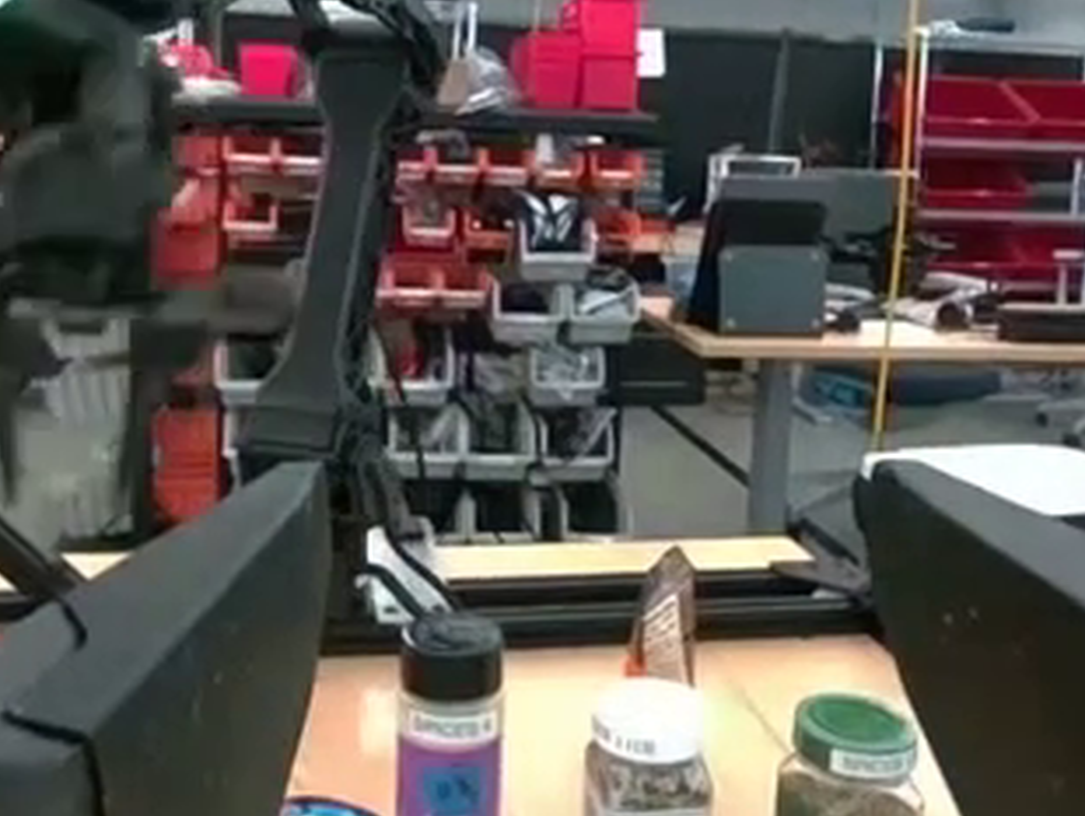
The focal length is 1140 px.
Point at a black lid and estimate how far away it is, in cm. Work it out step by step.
Location: (453, 642)
Edges: (400, 658), (498, 658)
Apparent size = 498 - 400 = 98 px
Real size ≈ 4.2 cm
Depth = focal length × real size / apparent size = 1140 × 4.2 / 98 = 48.9 cm
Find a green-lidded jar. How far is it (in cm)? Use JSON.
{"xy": [848, 807], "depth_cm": 41.4}
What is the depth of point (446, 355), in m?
2.40
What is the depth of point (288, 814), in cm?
53.1
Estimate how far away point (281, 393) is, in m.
0.69
